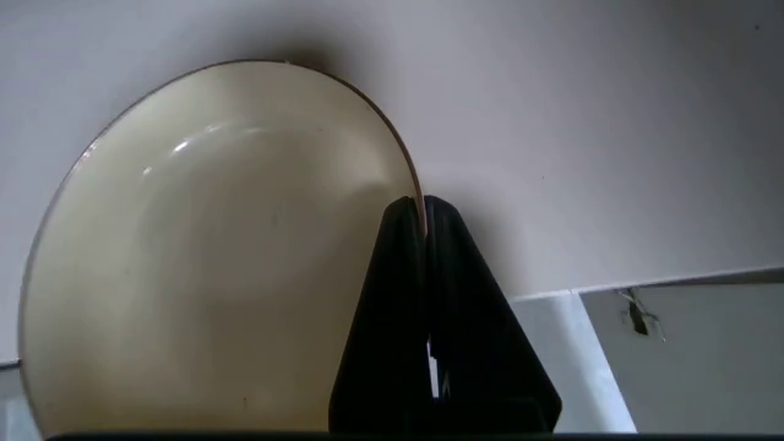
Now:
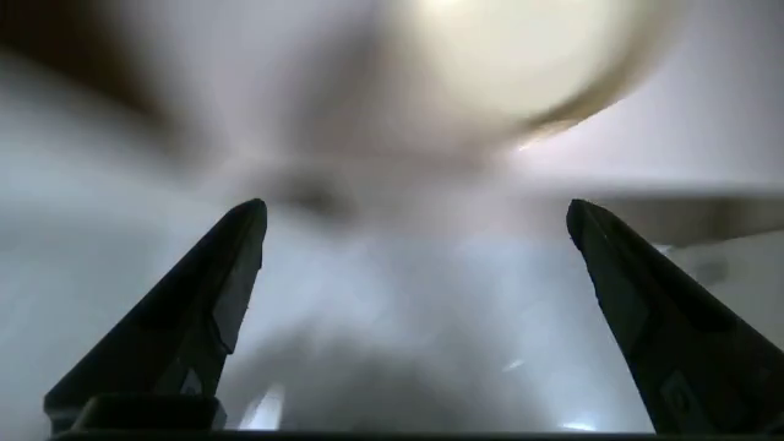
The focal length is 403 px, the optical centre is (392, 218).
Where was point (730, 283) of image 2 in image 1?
[651, 345]
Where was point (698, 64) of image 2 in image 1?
[539, 128]
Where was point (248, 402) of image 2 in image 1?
out of view
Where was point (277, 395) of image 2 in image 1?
out of view
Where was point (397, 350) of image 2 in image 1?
out of view
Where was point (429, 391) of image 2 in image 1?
out of view
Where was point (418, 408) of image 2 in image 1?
out of view
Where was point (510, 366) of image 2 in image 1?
out of view
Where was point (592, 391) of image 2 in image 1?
out of view
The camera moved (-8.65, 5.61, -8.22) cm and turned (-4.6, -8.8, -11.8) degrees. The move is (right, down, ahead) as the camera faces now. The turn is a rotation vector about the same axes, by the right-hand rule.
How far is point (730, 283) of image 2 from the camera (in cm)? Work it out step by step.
In image 1: (651, 345)
Lens distortion: small
With the camera's turn undone = (651, 345) rotated by (4.6, 8.8, 11.8) degrees = (706, 383)
Shift in y = 383 - 283 = 100 px
Pixels from centre = 383 - 218 = 165 px
Depth = (focal length · move down - pixels from centre · move ahead) / shift = (403 · 5.61 - 165 · (-8.22)) / 100 = (2260.83 - (-1356.3)) / 100 = 3617.13 / 100 = 36.2 cm
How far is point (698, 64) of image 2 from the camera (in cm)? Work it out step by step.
In image 1: (539, 128)
Lens distortion: small
With the camera's turn undone = (539, 128) rotated by (4.6, 8.8, 11.8) degrees = (638, 127)
Shift in y = 127 - 64 = 63 px
Pixels from centre = 127 - 218 = -91 px
Depth = (focal length · move down - pixels from centre · move ahead) / shift = (403 · 5.61 - (-91) · (-8.22)) / 63 = (2260.83 - 748.02) / 63 = 1512.81 / 63 = 24.0 cm
